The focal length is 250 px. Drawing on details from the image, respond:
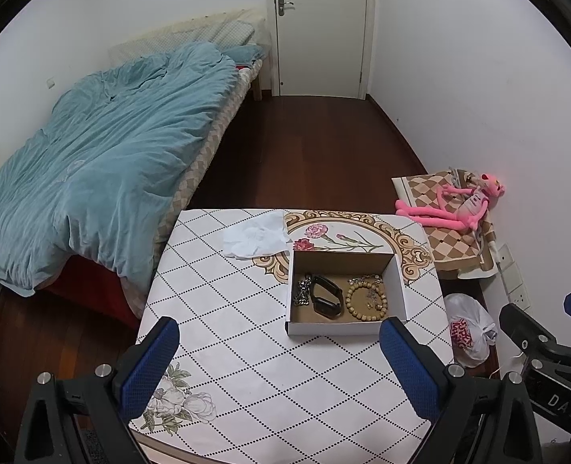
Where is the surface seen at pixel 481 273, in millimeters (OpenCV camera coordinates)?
(714, 135, 672)

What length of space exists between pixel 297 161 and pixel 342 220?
982 millimetres

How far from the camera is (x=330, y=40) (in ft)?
5.46

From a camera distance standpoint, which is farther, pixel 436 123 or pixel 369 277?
pixel 436 123

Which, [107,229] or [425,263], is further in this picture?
[425,263]

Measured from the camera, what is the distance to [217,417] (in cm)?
27.2

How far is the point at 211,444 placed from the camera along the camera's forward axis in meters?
0.24

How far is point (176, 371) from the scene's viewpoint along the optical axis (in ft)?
1.03

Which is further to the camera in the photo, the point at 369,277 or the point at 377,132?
the point at 377,132

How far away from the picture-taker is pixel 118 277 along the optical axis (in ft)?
1.41

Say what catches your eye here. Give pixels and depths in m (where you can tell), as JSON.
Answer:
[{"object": "table", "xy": [235, 355], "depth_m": 0.339}, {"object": "teal quilt", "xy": [96, 155]}, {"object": "silver chain", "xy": [303, 291]}, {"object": "black wristband", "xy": [327, 301], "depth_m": 0.360}, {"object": "wooden bead bracelet", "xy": [368, 301]}, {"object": "crumpled white tissue", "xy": [256, 235], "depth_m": 0.476}]

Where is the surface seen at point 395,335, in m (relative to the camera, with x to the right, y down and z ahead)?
(0.049, 0.044, 0.092)

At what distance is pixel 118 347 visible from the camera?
0.71 metres

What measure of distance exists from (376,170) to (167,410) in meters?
1.47

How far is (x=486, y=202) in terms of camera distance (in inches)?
26.35

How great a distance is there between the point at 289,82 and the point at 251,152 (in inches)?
44.00

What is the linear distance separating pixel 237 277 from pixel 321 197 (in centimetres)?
86.7

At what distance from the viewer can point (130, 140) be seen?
0.49 meters
